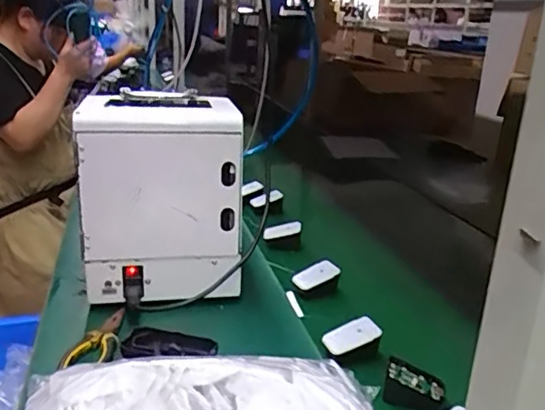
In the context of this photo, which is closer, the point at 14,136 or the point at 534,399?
the point at 534,399

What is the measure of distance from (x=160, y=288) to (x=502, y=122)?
181.6 cm

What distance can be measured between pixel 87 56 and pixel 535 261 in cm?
141.6

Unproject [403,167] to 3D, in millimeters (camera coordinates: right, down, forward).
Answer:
(400, -114, 1705)

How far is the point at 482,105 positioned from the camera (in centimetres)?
255.4

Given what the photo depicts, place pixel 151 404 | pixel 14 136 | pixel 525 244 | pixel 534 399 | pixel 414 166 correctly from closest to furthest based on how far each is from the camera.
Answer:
1. pixel 525 244
2. pixel 534 399
3. pixel 151 404
4. pixel 14 136
5. pixel 414 166

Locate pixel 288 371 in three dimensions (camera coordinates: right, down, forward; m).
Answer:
(0.016, 0.162, 0.543)

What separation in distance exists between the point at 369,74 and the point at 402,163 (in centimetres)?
62.9

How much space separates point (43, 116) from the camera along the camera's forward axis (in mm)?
1536

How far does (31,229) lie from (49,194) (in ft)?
0.364

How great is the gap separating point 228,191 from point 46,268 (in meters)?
0.996

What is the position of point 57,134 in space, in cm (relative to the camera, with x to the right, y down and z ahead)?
(-63.2, -20.7, 164.0)

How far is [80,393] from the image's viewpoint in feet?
1.693

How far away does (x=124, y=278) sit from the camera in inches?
30.82

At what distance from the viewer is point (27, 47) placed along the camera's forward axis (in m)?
1.546

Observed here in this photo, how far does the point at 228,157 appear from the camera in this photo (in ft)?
2.481

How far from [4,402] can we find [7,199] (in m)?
0.927

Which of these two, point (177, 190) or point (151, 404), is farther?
point (177, 190)

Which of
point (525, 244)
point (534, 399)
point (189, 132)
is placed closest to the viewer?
point (525, 244)

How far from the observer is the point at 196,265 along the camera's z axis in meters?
0.789

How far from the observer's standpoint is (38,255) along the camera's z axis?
157.6 cm

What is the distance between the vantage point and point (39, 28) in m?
1.495

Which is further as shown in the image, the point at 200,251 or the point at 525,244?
the point at 200,251
